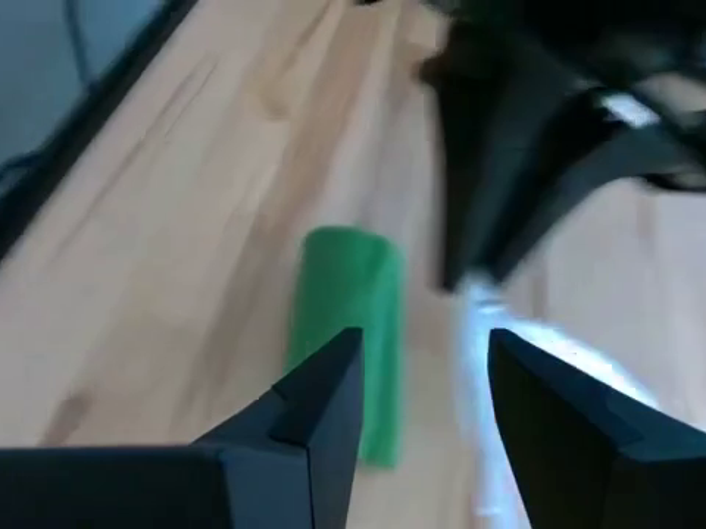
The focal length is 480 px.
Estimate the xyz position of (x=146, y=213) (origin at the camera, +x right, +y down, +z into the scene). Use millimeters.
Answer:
(-107, -26, 254)

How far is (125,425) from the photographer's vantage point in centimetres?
20.0

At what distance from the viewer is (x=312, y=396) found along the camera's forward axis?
7.3 centimetres

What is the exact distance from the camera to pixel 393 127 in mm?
326

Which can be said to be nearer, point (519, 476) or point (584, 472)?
point (584, 472)

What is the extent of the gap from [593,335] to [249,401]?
0.642 feet

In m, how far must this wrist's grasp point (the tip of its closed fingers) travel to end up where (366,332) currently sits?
0.099

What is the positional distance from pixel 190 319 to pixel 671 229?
329mm

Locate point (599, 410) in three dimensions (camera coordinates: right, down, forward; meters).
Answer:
(0.035, 0.021, 0.065)

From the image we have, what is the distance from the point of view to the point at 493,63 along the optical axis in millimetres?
130

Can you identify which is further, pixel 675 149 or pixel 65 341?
pixel 65 341

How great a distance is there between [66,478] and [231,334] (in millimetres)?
196

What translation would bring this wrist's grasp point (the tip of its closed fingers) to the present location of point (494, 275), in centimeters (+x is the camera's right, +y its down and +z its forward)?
(3.0, -1.5, 4.9)

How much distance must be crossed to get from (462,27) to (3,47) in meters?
0.297

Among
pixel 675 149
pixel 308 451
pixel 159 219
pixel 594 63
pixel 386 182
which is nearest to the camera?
pixel 308 451

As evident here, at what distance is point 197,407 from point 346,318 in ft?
0.246

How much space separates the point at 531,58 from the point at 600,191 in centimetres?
24.8

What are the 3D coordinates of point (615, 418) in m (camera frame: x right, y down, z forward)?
(0.036, 0.021, 0.063)

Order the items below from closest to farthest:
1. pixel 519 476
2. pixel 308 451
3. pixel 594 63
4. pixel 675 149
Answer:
1. pixel 308 451
2. pixel 519 476
3. pixel 594 63
4. pixel 675 149

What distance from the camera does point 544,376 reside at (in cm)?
7.7

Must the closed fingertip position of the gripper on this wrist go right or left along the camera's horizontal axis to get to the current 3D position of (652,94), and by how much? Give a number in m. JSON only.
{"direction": "right", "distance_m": 0.074}

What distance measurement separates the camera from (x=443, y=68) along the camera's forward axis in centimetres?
14.3

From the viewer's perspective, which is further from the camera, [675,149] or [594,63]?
[675,149]

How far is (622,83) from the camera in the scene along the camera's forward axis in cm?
13.4

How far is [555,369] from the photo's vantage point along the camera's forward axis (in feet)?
0.263

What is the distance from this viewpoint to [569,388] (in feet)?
0.238

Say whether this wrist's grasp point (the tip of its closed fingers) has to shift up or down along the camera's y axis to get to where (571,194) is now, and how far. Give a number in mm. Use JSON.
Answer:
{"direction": "up", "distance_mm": 42}
